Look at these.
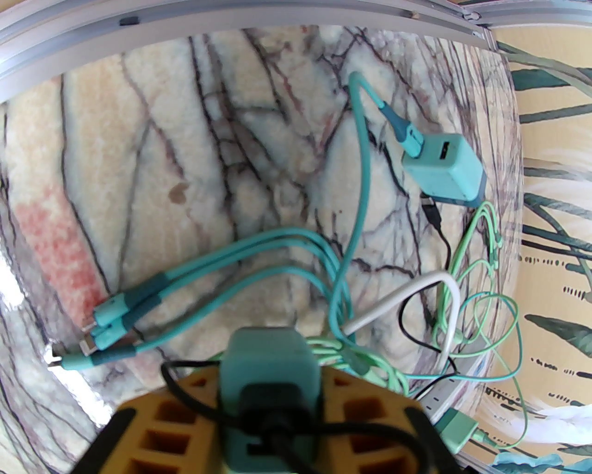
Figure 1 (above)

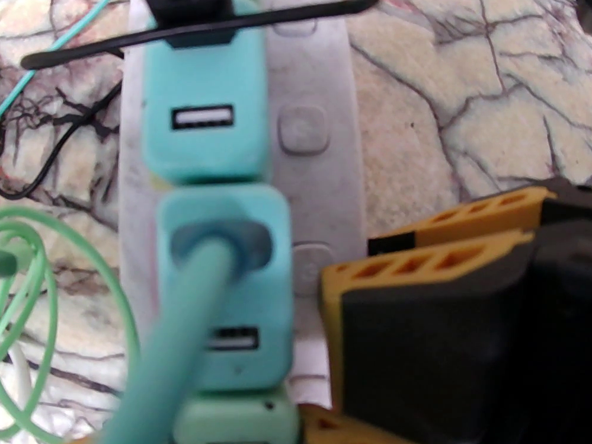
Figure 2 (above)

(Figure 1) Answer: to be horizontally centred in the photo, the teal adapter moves left.
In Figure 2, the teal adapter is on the left.
